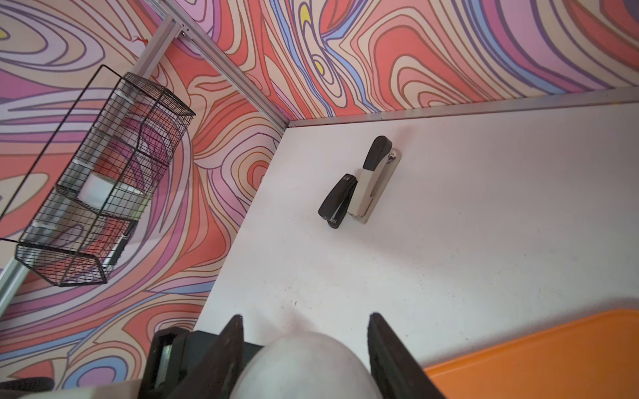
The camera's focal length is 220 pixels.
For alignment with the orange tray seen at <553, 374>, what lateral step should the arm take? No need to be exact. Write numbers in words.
Right twenty-five centimetres

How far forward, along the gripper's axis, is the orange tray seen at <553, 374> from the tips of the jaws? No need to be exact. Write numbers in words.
Seven centimetres

